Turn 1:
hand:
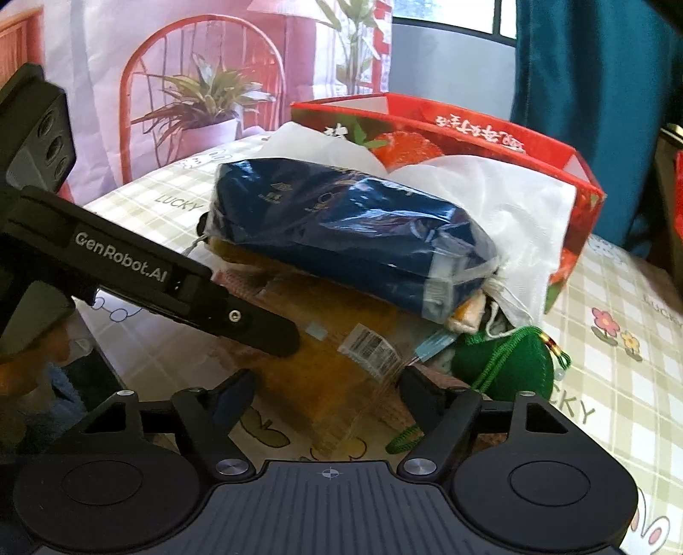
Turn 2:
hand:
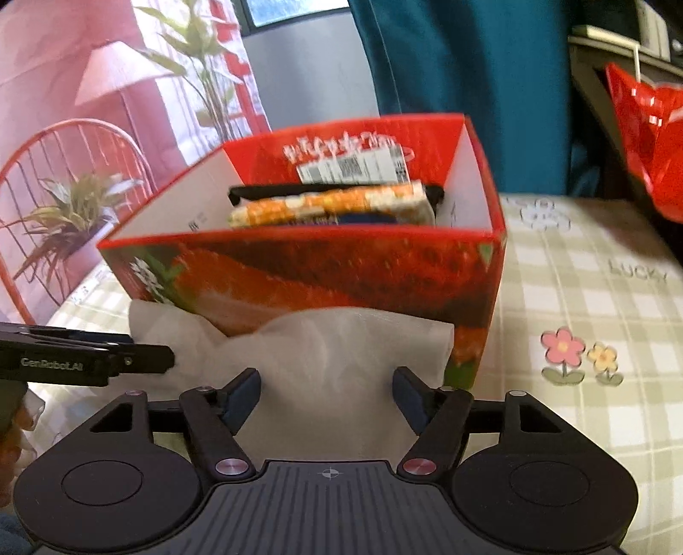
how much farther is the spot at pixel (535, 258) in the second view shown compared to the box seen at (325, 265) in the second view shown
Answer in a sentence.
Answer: I'd say 4.7 inches.
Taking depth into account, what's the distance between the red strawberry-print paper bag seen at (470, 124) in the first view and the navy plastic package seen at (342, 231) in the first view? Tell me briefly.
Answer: Around 15.0 inches.
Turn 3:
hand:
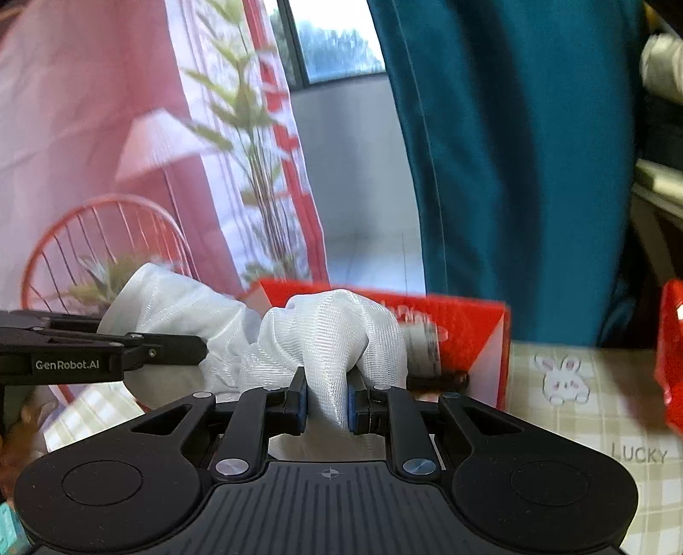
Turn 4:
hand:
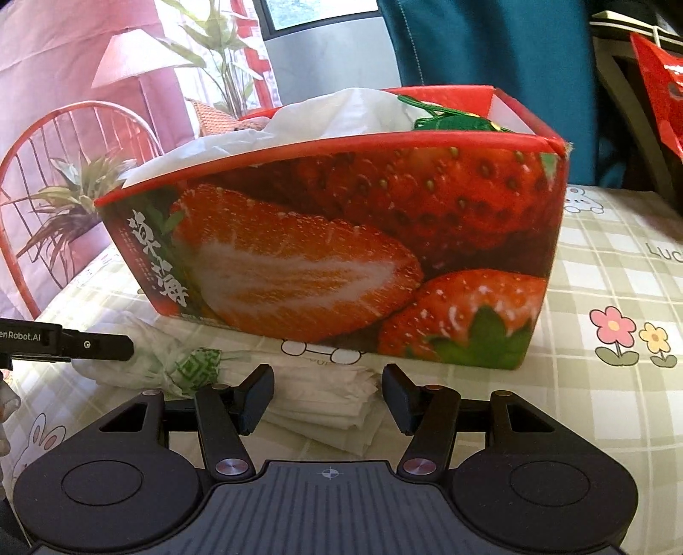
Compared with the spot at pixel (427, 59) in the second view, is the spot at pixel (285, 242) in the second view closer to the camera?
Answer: yes
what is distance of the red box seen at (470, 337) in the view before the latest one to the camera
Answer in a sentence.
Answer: That's 12.0 inches.
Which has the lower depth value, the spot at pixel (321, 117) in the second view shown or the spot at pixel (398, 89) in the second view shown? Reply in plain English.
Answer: The spot at pixel (398, 89) in the second view shown, I think.
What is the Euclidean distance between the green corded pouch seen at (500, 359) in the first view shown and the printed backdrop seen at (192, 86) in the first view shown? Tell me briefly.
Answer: approx 26.0 inches
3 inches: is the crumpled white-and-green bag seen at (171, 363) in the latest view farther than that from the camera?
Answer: yes
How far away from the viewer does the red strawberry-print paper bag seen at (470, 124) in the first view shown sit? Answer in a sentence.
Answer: The red strawberry-print paper bag seen at (470, 124) in the first view shown sits about 14.6 inches away.
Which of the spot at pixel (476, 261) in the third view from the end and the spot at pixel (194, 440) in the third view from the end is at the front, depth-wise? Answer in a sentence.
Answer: The closer one is the spot at pixel (194, 440) in the third view from the end.
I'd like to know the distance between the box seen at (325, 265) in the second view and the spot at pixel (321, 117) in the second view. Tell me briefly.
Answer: Estimated: 75.7 inches.
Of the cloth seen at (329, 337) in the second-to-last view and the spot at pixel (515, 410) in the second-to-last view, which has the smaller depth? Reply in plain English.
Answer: Should be the cloth seen at (329, 337) in the second-to-last view.
